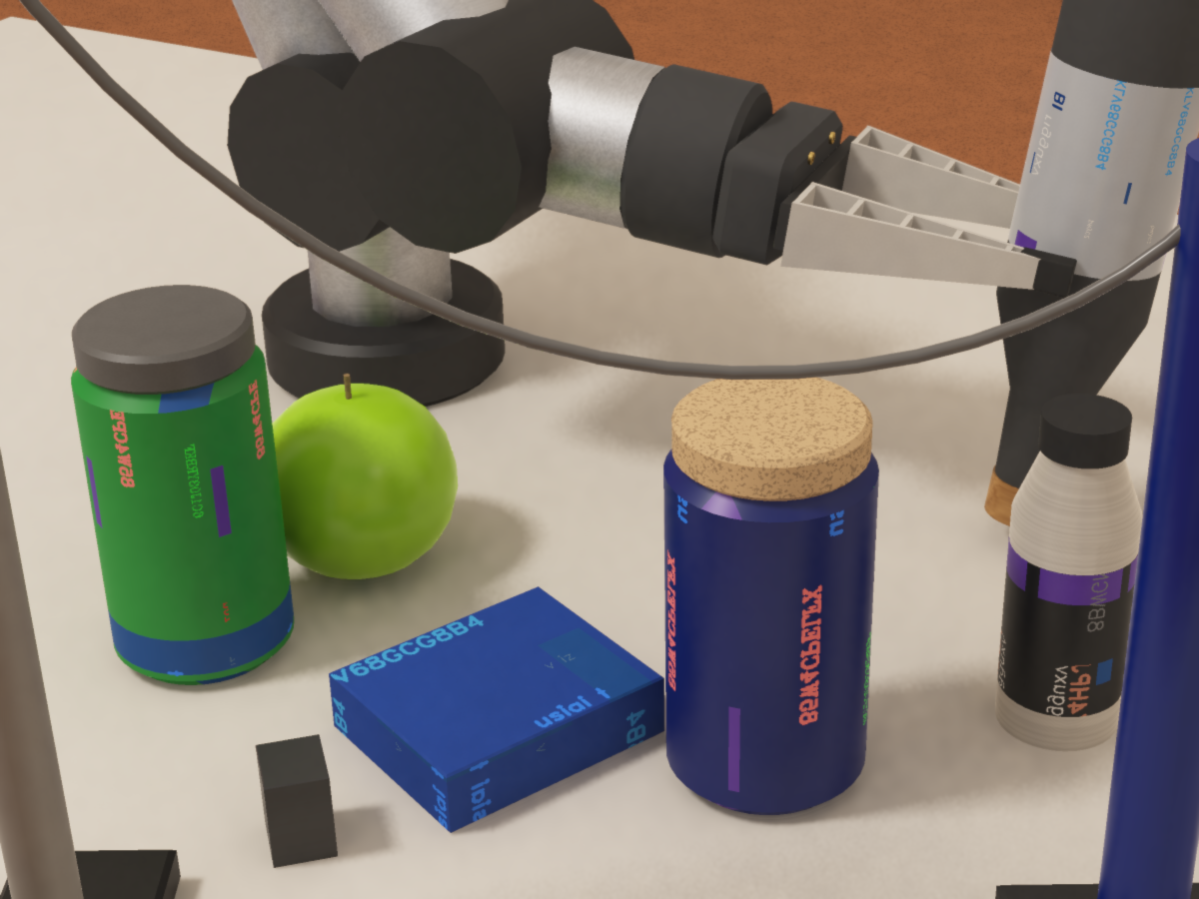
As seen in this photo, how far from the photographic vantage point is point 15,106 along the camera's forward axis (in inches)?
54.29

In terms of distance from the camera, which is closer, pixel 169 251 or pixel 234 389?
pixel 234 389

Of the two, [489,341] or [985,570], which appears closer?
[985,570]

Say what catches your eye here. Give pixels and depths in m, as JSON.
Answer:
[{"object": "block", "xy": [297, 800], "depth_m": 0.685}, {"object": "bottle", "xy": [1095, 202], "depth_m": 0.774}]

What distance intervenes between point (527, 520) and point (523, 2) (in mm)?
218

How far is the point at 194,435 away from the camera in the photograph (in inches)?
28.94

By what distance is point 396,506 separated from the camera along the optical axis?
0.814 metres

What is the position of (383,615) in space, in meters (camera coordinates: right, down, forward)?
(-0.086, 0.066, 0.830)

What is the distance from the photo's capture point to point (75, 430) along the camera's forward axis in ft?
3.198

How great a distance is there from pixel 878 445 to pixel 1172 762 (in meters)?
0.372

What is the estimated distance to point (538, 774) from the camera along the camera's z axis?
725 mm

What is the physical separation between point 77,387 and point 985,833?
0.354 meters

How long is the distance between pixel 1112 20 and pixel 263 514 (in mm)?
357

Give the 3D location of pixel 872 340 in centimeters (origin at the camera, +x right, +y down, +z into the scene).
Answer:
(13.6, -5.5, 103.9)

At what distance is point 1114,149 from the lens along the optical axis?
76.5cm

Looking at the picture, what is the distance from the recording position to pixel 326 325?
3.239 feet

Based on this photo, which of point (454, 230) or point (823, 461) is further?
point (454, 230)

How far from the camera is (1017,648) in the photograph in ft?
2.407
